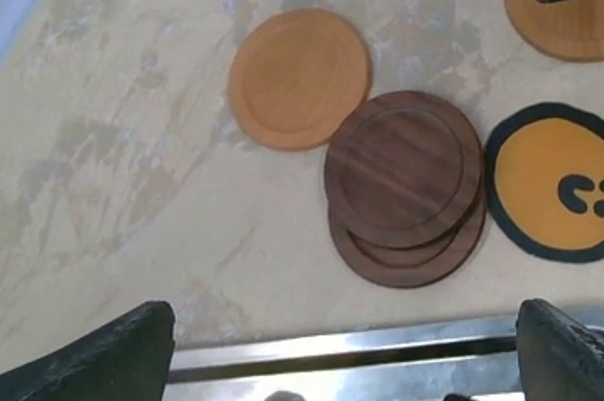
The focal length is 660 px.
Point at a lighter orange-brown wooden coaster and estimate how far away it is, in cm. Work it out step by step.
Location: (299, 78)
Opposite edges: (245, 134), (349, 21)
Span in pixels = sqrt((349 - 245)**2 + (134 - 21)**2) = 154 px
True span ~ 9.3 cm
Distance from the camera = focal length * true span / span in pixels = 660 * 9.3 / 154 = 39.9 cm
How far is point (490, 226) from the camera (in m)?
0.36
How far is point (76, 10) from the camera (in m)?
0.46
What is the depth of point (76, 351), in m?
0.11
